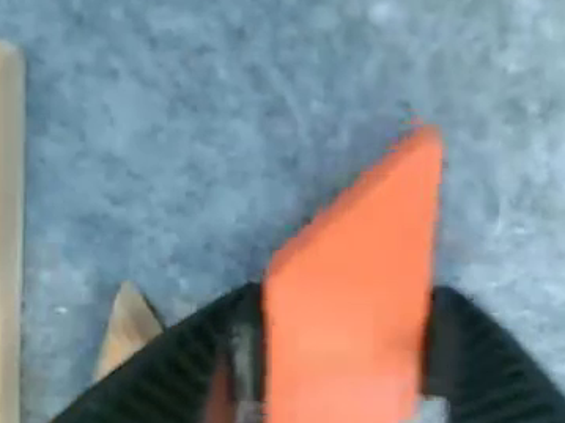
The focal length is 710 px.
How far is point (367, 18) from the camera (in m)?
0.099
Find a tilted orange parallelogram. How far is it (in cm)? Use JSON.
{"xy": [353, 271], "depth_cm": 10.3}
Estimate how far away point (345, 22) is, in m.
0.099
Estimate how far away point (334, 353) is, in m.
0.111
